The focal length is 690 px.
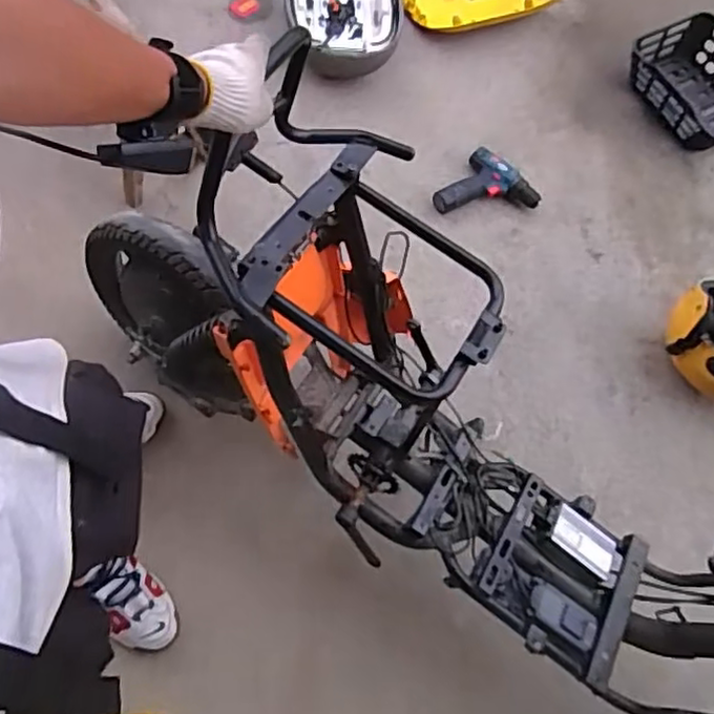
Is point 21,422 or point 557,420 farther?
point 557,420

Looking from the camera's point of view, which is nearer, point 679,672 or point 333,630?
point 679,672

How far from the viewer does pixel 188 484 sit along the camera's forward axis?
1.273 meters

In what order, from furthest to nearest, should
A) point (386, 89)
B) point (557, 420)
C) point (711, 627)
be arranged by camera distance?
point (386, 89) → point (557, 420) → point (711, 627)

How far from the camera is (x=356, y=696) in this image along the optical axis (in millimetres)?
1232

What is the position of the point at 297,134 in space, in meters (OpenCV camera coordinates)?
(-0.075, -0.282, 0.832)

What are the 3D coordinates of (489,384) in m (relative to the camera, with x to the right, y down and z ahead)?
(0.251, 0.040, 1.369)

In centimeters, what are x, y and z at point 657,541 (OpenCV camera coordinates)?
(54.9, 32.2, 137.6)

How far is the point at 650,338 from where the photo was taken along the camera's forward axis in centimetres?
145.0

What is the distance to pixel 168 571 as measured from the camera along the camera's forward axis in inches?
48.99

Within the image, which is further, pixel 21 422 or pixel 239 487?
pixel 239 487

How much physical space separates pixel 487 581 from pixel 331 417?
0.314 meters

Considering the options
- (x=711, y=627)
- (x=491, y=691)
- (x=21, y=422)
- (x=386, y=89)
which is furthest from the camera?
(x=386, y=89)

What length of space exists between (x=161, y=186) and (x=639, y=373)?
103.8 cm

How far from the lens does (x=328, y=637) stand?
1256 millimetres

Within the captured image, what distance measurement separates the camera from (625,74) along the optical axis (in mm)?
1646

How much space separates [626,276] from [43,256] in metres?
1.212

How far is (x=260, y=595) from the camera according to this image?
1266mm

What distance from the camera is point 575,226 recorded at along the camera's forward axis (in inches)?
60.25

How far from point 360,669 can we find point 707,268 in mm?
1057

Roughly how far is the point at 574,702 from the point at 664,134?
1.201 metres

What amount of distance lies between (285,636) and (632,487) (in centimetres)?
69.0

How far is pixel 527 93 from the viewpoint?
1628 millimetres
